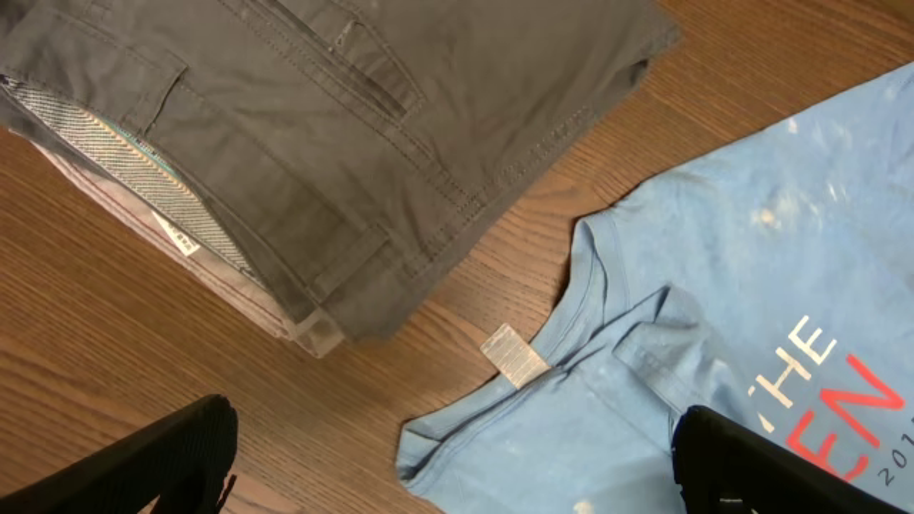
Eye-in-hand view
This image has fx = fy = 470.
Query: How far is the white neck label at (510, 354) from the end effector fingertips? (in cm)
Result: 23.1 cm away.
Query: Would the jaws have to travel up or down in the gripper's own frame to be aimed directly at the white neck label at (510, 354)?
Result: The gripper should go down.
